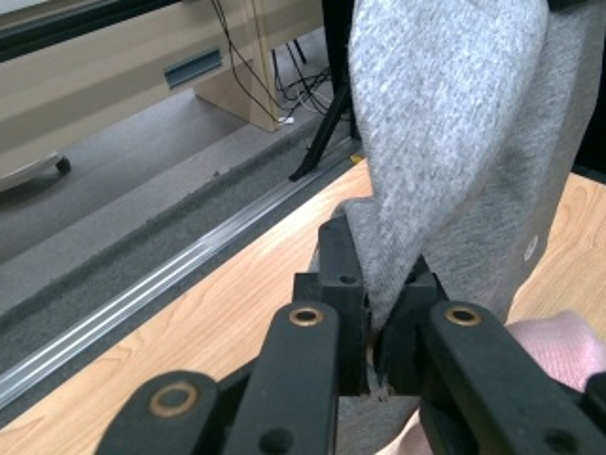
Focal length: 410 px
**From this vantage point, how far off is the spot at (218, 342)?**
It's about 15.2 in away.

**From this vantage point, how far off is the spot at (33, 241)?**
It's about 54.3 in away.

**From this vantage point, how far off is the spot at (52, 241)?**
It's about 54.0 in away.

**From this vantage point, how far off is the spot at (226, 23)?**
It's about 53.9 in away.

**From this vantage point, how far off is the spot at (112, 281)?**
It's about 48.3 in away.

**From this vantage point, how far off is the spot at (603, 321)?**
It's about 13.9 in away.

